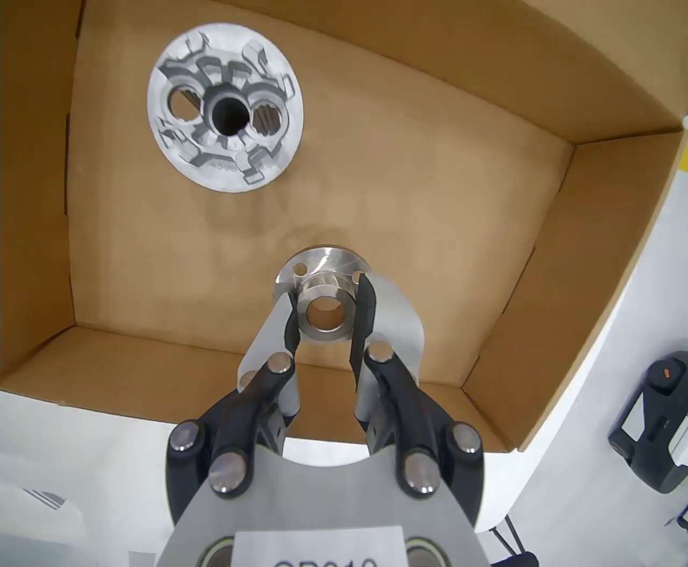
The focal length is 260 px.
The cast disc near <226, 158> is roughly 60 millimeters across.
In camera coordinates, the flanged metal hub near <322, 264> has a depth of 133 millimeters.
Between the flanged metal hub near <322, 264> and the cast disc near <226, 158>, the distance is 63 millimeters.
